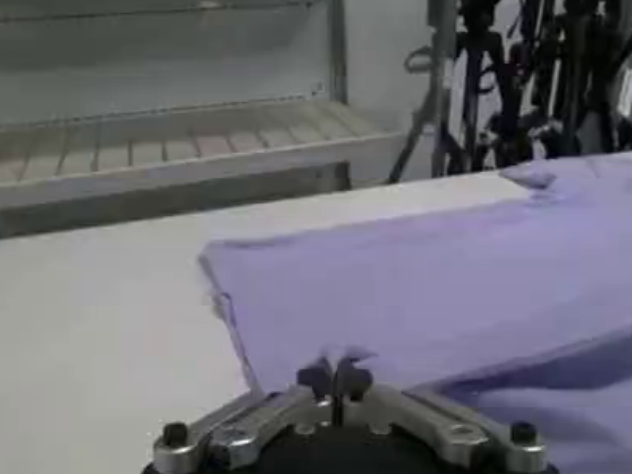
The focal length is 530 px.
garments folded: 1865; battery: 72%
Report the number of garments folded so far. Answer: 1865 garments
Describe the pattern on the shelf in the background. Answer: parallel slats or grooves
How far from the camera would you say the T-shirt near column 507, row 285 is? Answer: Around 0.374 m.
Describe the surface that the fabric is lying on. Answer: a plain white tabletop
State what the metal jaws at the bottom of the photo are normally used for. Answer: gripping and holding objects
